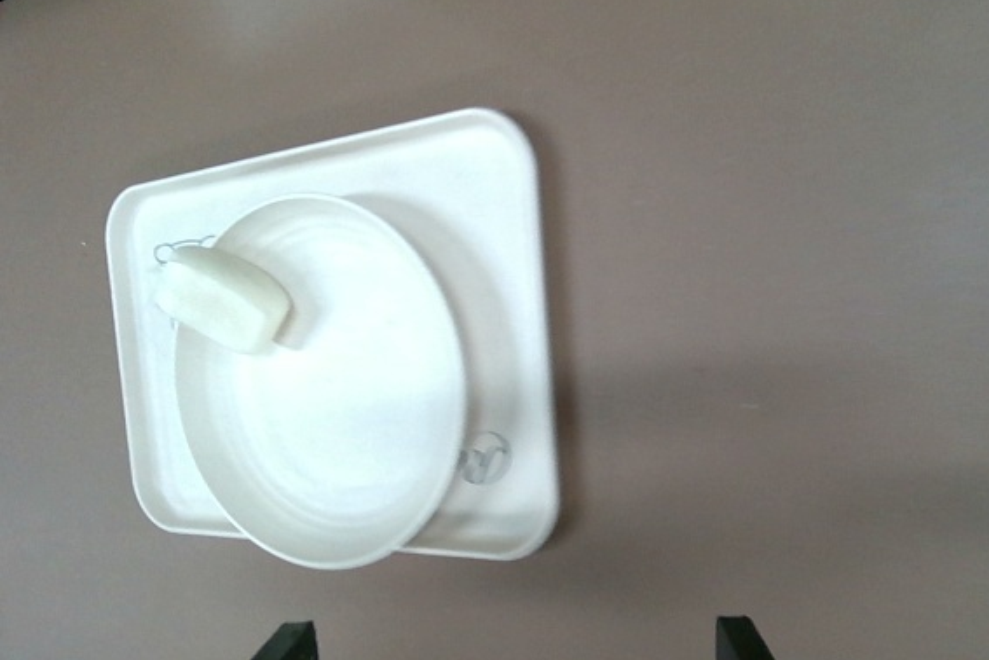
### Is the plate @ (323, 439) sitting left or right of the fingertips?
Left

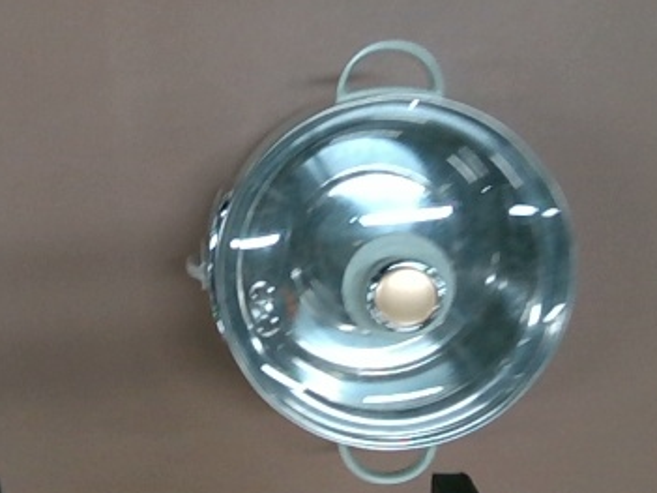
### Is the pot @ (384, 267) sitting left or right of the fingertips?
Right

